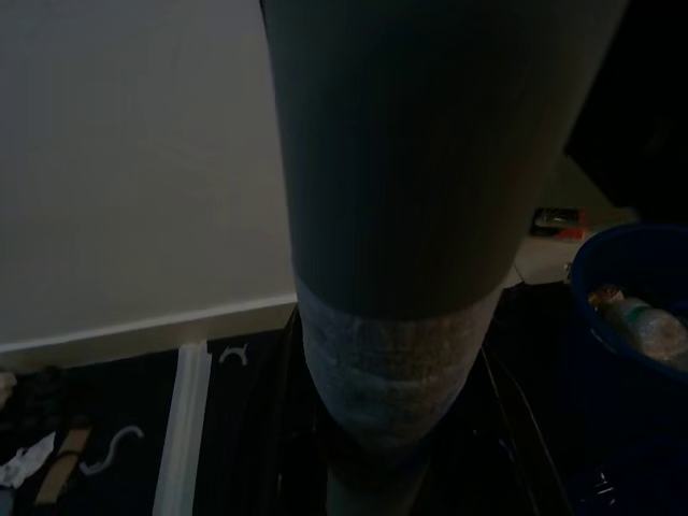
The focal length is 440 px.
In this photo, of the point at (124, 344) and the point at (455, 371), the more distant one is the point at (124, 344).
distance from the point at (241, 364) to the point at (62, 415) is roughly 362 mm
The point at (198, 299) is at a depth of 856 mm.
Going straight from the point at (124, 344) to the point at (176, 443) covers 250 mm.
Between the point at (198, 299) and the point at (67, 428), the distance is 352 mm.
